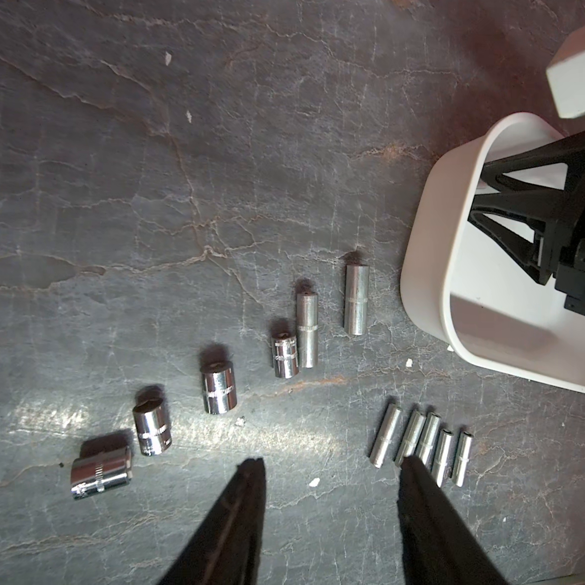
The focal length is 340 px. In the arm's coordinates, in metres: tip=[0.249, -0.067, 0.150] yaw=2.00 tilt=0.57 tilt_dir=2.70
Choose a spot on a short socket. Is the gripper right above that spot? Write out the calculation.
Short socket: pixel (219, 371)
Going straight down, the gripper lands at: (235, 342)
Error right in the picture ≈ -0.013 m
Error up in the picture ≈ -0.011 m
Picture right, in the arm's axes = (cos(yaw), sin(yaw)) = (cos(2.00), sin(2.00)) = (-0.416, 0.909)
Picture up, in the arm's axes = (-sin(yaw), cos(yaw)) = (-0.909, -0.416)
Move = error right × picture right + error up × picture up = -0.013 × (-0.416, 0.909) + (-0.011) × (-0.909, -0.416) = (0.015, -0.007) m
Target = tip + move = (0.249, -0.067) + (0.015, -0.007) = (0.264, -0.074) m
Distance to move = √(0.015² + (-0.007)²) = 0.017 m
Lined up (within 0.02 m)? 0.017 < 0.02, so yes
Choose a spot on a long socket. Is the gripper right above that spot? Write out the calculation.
Long socket: pixel (392, 415)
Going straight down, the gripper lands at: (235, 342)
Error right in the picture ≈ 0.122 m
Error up in the picture ≈ -0.071 m
Picture right, in the arm's axes = (cos(yaw), sin(yaw)) = (cos(2.00), sin(2.00)) = (-0.416, 0.909)
Picture up, in the arm's axes = (-sin(yaw), cos(yaw)) = (-0.909, -0.416)
Move = error right × picture right + error up × picture up = 0.122 × (-0.416, 0.909) + (-0.071) × (-0.909, -0.416) = (0.014, 0.140) m
Target = tip + move = (0.249, -0.067) + (0.014, 0.140) = (0.263, 0.073) m
Distance to move = √(0.014² + 0.140²) = 0.141 m
Lined up (within 0.02 m)? 0.141 ≥ 0.02, so no
